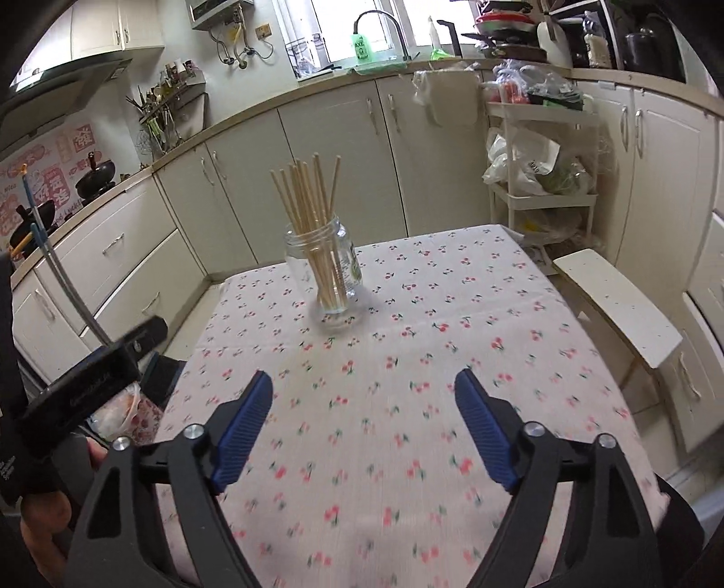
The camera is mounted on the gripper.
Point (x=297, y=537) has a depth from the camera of 0.158 meters.
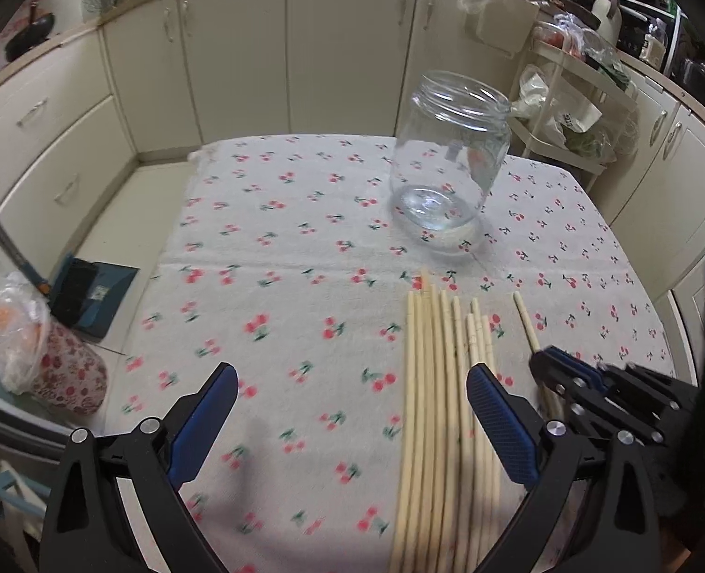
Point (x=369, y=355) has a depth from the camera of 0.170 meters.
